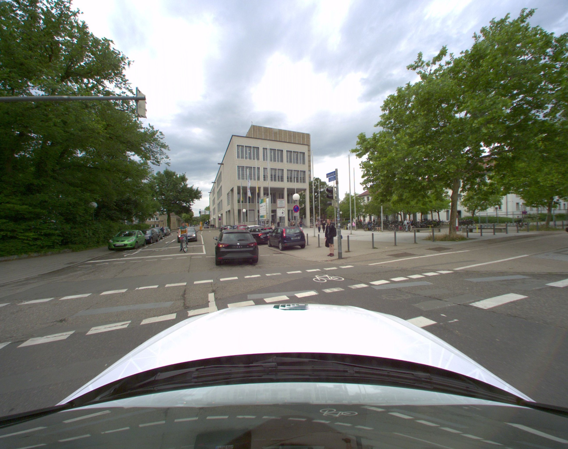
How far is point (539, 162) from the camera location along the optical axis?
13.3 m

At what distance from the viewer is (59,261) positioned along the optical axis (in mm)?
10971

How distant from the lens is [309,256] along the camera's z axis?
34.1 ft

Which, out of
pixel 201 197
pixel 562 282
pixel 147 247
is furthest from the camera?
pixel 201 197

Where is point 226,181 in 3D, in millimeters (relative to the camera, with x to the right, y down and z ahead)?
(-15698, -10364, 54020)

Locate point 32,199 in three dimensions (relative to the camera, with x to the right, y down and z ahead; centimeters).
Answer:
(-1506, -135, 1251)

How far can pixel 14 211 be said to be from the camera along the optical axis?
11779 mm

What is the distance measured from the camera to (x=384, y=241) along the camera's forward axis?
16.2 metres

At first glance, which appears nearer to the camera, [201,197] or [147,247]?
[147,247]

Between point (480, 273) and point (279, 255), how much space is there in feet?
26.5

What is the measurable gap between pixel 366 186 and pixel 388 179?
3.12 metres

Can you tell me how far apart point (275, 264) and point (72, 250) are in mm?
15773

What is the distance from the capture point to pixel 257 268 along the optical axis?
767cm

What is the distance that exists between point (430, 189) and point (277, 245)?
12.1 m

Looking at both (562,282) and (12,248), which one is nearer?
(562,282)

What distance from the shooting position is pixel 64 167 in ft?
52.1

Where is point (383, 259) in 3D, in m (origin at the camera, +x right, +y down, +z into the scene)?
(3.89, 1.47, 8.68)

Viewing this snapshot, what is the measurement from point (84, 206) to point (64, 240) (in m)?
2.74

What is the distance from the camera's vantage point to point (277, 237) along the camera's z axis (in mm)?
13721

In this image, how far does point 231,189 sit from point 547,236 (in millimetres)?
43611

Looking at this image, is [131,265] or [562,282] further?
[131,265]

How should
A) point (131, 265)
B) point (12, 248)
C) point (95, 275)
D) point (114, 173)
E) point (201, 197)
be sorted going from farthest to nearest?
point (201, 197) > point (114, 173) > point (12, 248) > point (131, 265) > point (95, 275)

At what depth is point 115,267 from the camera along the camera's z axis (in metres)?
8.85
